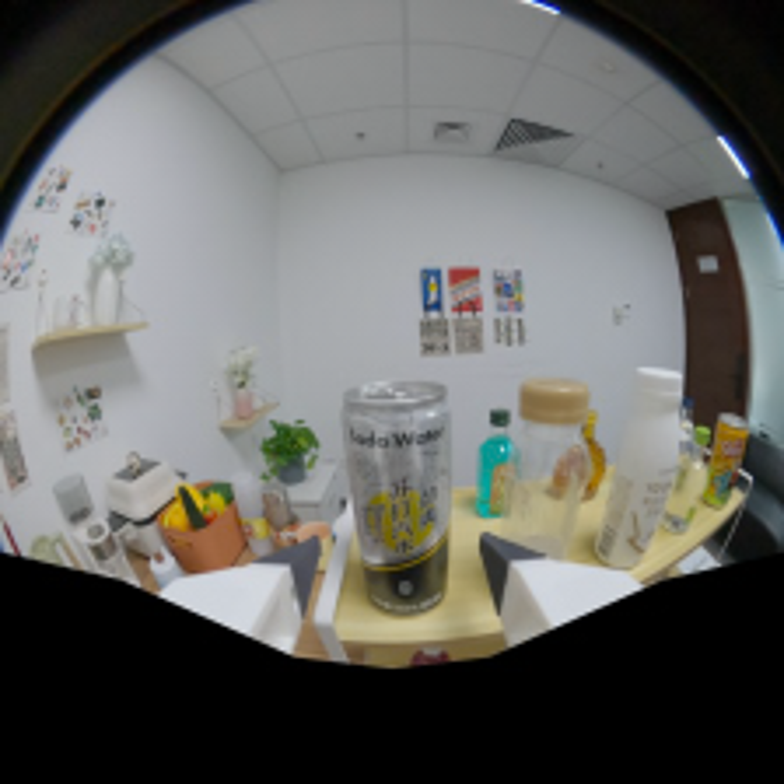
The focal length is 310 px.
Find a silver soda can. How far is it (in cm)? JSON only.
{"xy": [397, 435], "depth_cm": 12.9}
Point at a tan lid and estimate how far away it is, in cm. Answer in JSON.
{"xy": [547, 400], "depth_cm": 13.2}
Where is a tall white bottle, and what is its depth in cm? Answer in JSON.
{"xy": [645, 467], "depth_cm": 13.8}
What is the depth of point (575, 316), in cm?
183.9
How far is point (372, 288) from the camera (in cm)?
186.4
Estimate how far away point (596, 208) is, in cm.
164.8
